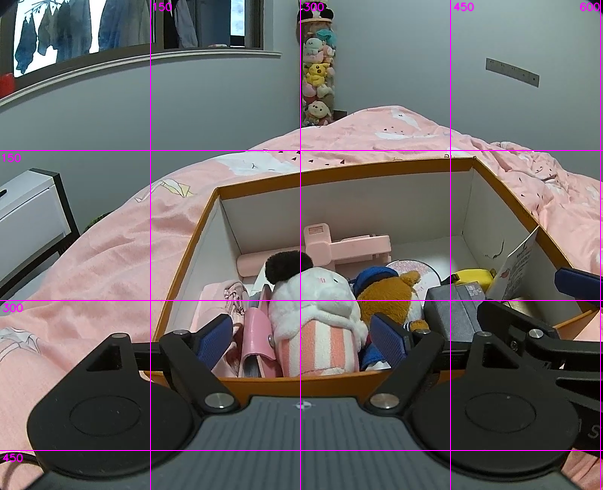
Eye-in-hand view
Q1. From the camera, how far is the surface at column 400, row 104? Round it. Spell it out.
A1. One hundred eighty-nine centimetres

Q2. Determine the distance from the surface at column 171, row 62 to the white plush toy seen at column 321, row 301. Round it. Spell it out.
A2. One hundred forty-nine centimetres

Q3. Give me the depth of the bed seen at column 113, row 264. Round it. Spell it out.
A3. Twenty-seven centimetres

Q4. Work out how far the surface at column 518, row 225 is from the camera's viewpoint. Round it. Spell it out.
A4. Twenty centimetres

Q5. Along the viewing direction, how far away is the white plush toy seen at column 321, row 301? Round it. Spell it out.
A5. Twenty centimetres

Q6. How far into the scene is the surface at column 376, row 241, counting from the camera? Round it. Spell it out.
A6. Thirty centimetres

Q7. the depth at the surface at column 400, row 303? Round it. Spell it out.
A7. Twenty-one centimetres

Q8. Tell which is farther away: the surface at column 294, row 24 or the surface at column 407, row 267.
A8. The surface at column 294, row 24

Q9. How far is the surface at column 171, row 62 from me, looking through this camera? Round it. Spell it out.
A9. One hundred seven centimetres

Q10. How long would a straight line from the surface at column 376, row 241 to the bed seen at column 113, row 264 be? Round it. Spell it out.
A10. Thirty centimetres

